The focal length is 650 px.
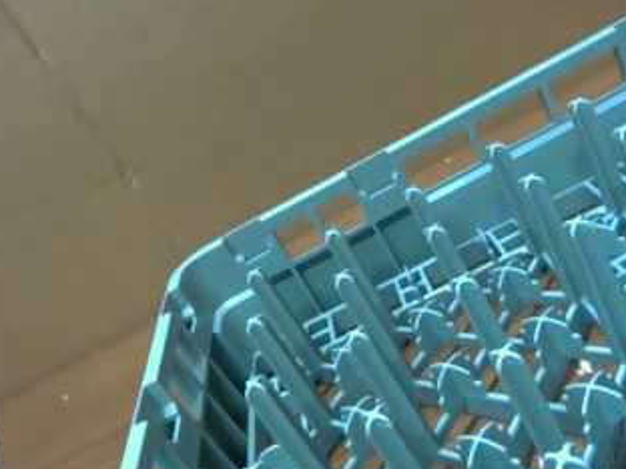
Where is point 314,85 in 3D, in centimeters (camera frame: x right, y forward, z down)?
(0.1, 59.3, -13.7)

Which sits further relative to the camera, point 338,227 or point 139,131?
point 139,131

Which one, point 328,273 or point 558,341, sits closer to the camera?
point 558,341

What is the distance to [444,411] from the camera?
33.9 cm

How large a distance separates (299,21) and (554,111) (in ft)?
0.826

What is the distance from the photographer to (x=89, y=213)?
62.1cm

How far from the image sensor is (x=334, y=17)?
572 mm

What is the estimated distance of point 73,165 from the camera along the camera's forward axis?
0.602 m

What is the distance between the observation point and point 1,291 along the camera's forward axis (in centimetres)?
64.3

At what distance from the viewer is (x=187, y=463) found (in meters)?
0.315

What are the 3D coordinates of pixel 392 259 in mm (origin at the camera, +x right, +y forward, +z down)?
(54, 449, 17)

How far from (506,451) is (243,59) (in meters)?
0.416

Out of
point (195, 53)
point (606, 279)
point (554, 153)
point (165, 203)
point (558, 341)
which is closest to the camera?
point (606, 279)

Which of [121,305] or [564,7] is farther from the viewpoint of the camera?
[121,305]

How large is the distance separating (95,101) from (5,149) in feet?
0.317

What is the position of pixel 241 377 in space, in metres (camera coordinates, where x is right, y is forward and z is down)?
(-0.047, 0.433, 0.094)

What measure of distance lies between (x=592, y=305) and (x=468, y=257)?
0.339ft

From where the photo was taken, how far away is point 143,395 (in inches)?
12.51

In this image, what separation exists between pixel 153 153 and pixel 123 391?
0.216 meters

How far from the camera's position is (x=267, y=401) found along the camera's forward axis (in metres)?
0.311

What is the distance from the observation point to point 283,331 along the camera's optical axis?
1.430ft

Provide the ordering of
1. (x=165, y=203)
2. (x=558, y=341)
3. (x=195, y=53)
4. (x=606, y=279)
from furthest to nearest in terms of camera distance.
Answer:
(x=165, y=203), (x=195, y=53), (x=558, y=341), (x=606, y=279)

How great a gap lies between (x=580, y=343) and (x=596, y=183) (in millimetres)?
141
